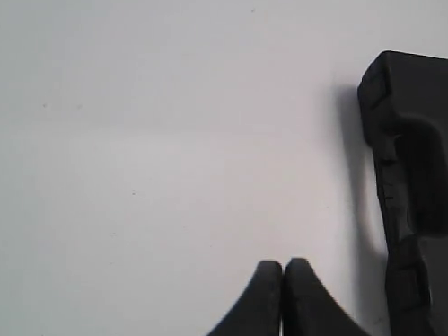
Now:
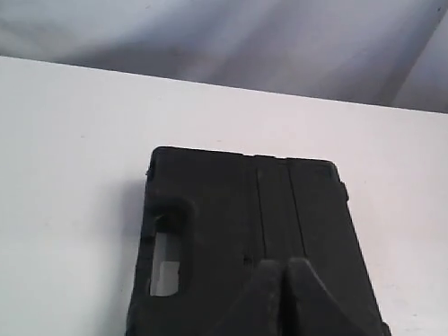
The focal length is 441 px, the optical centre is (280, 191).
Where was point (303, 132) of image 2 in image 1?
[354, 9]
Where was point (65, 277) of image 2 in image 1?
[71, 172]
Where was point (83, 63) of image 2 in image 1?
out of view
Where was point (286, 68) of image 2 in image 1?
out of view
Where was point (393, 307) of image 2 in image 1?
hidden
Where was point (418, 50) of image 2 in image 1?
out of view
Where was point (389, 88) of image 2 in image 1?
out of view
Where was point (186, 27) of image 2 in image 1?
out of view
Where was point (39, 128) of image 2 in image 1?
out of view
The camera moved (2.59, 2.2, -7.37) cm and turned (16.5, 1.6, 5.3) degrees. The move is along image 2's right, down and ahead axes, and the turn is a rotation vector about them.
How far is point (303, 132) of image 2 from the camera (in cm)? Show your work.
Same point in image 1: (354, 9)
Lens distortion: small
Without the rotation = (354, 9) rotated by (-16.5, -1.6, -5.3) degrees = (326, 141)
Parallax in x = 326 - 303 = 23 px
Pixels from centre = 326 - 280 = 46 px
Depth = (focal length · move right - pixels from centre · move ahead) / parallax = (441 · 2.59 - 46 · (-7.37)) / 23 = (1142.19 - (-339.02)) / 23 = 1481.21 / 23 = 64.4 cm
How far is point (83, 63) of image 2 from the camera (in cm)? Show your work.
Same point in image 1: out of view, so can't triangulate
Estimated depth ≈ 81.1 cm
